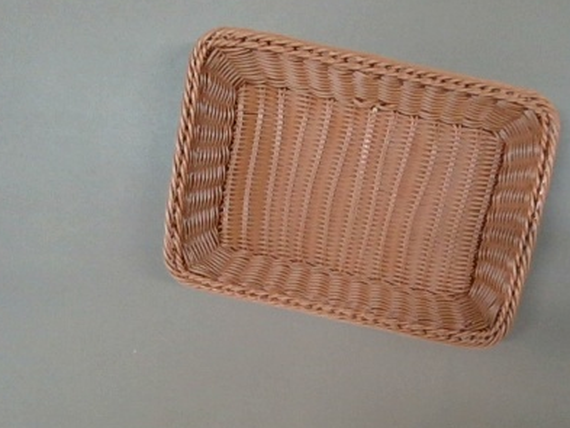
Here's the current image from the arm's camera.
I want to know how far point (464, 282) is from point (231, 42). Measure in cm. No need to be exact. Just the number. 33
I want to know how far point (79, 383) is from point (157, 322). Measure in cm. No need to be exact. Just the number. 12
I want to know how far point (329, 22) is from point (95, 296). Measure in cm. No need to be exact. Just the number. 39
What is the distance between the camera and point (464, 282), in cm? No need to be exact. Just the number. 57
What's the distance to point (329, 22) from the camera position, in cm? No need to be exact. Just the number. 58
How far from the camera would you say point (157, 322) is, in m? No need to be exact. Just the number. 0.63
